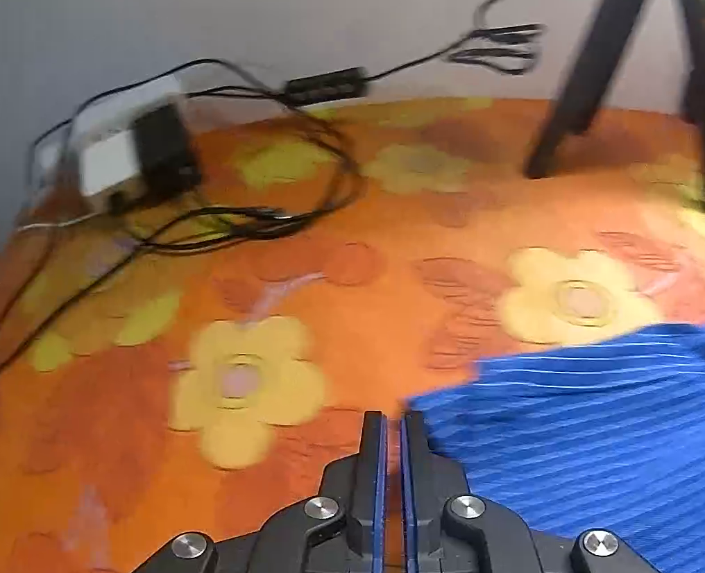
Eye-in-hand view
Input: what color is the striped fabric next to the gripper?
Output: blue with lighter stripes
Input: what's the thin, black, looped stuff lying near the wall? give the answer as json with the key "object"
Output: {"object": "cable"}
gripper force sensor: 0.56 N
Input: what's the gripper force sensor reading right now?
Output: the gripper force sensor reads 0.56 N.
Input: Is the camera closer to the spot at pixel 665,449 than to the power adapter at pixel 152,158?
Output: yep
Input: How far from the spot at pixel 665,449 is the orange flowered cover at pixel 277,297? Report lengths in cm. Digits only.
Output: 16.5
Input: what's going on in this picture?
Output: a gripper is over a floral-patterned cloth surface with a striped piece of fabric on the right, tangled cables and a small boxy device at the back left, and dark legs of some stand at the back right.
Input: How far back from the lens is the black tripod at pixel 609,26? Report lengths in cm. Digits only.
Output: 16.1
